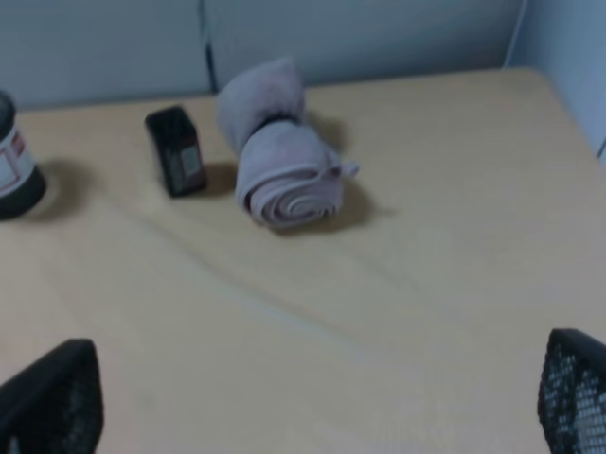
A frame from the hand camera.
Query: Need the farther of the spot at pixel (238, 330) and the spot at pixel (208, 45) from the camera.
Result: the spot at pixel (208, 45)
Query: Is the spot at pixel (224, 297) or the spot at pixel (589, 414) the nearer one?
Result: the spot at pixel (589, 414)
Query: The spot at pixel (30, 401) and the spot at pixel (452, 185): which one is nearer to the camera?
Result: the spot at pixel (30, 401)
